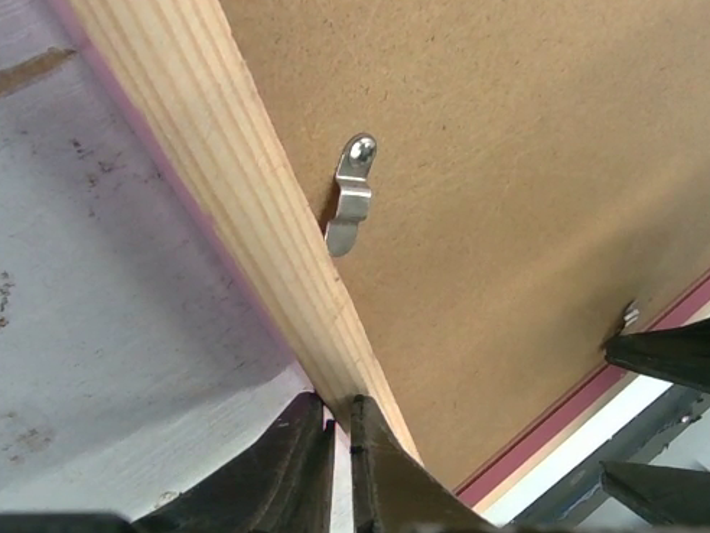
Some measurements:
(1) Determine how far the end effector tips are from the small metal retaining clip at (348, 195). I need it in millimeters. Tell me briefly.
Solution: The separation between the fingertips and the small metal retaining clip at (348, 195) measures 53 millimetres.
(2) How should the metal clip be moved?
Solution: Gently, without bending it
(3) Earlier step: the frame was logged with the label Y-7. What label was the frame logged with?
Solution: Y-7
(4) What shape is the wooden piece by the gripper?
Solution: Long, straight bar
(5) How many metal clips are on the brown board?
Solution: There are two metal clips on the brown board.
